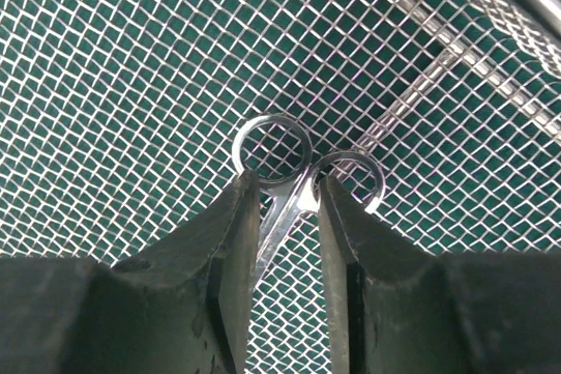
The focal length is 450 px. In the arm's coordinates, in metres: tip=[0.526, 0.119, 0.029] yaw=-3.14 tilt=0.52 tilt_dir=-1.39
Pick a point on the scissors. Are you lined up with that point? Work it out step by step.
Scissors: pixel (290, 190)
Spot straight below the gripper: (288, 179)
Gap right in the image: about 0.001 m
Gap up in the image: about -0.004 m
Image right, in the arm's axes = (cos(yaw), sin(yaw)) = (cos(-3.14), sin(-3.14)) = (-1.000, -0.002)
Image up, in the arm's axes = (-sin(yaw), cos(yaw)) = (0.002, -1.000)
Move = gap right * image right + gap up * image up = 0.001 * (-1.000, -0.002) + (-0.004) * (0.002, -1.000) = (-0.001, 0.004) m
Goal = tip + move = (0.526, 0.119) + (-0.001, 0.004) = (0.525, 0.123) m
Length of the move = sqrt((-0.001)^2 + 0.004^2) = 0.004 m
Lined up (within 0.02 m)? 0.004 < 0.02, so yes
